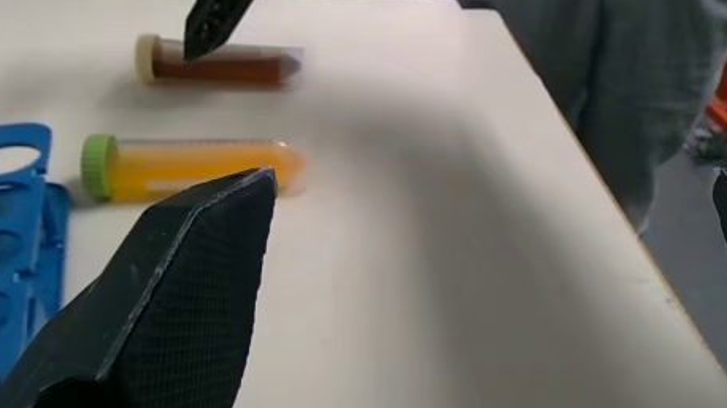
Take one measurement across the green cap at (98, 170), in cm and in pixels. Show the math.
Real span ≈ 3.2 cm
Opposite edges: (98, 135), (98, 197)
Span in pixels = 197 - 135 = 62 px
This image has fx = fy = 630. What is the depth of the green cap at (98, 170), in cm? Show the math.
Distance = focal length · real span / span in pixels = 630 · 3.2 / 62 = 32.5 cm
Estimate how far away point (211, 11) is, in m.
0.406
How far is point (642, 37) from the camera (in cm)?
86.6
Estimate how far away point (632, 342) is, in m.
0.272
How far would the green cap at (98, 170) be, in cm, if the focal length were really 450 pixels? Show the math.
Distance = focal length · real span / span in pixels = 450 · 3.2 / 62 = 23.2 cm
